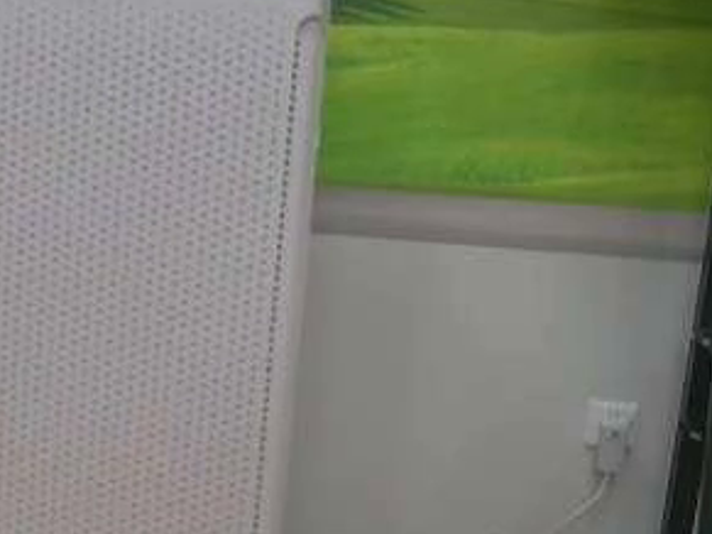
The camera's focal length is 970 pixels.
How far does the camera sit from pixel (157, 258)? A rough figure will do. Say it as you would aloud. One hundred twenty-nine centimetres.
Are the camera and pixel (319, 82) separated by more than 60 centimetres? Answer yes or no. Yes.
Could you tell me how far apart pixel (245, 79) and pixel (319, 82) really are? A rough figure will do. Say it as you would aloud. Eleven centimetres.
